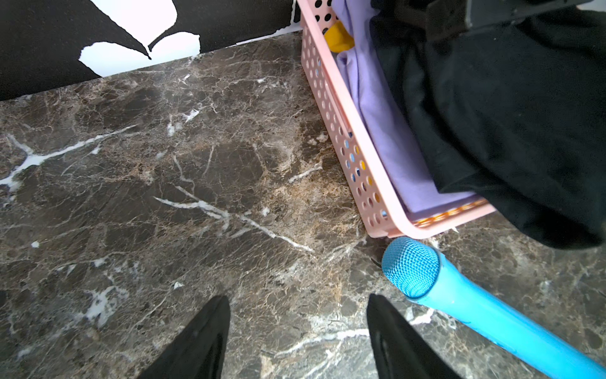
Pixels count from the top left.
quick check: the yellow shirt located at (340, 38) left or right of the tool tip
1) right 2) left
1) right
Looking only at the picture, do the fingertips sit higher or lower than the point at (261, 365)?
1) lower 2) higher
2) higher
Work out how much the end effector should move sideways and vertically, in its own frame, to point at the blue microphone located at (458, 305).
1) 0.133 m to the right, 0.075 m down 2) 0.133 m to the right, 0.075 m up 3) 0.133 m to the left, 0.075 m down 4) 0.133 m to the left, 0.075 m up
1) 0.133 m to the right, 0.075 m down
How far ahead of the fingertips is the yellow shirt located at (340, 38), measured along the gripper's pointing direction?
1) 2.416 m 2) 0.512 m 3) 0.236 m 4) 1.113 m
3) 0.236 m
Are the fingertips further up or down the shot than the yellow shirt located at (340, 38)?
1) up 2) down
2) down
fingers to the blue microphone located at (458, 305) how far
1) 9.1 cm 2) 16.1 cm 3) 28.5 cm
2) 16.1 cm
